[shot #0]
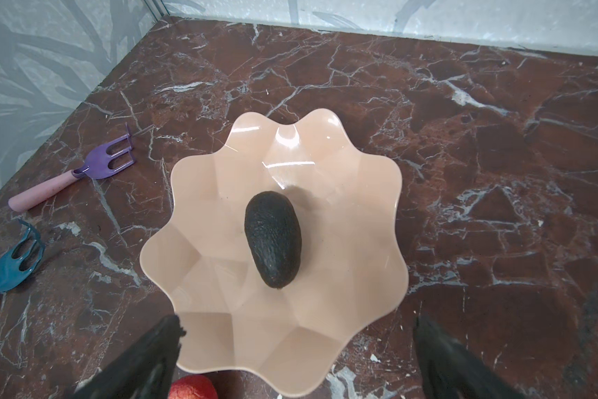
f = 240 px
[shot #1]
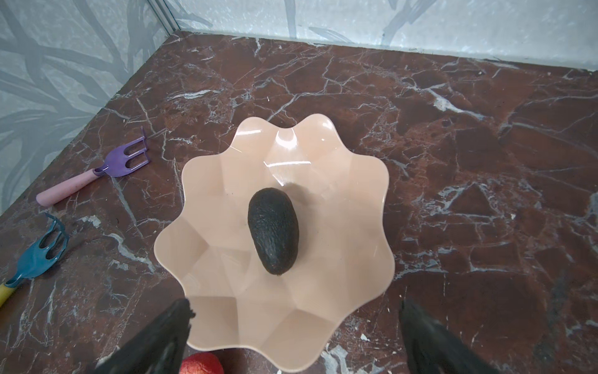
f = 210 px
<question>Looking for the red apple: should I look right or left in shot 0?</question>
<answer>Left</answer>
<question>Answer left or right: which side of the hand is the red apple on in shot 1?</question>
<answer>Left</answer>
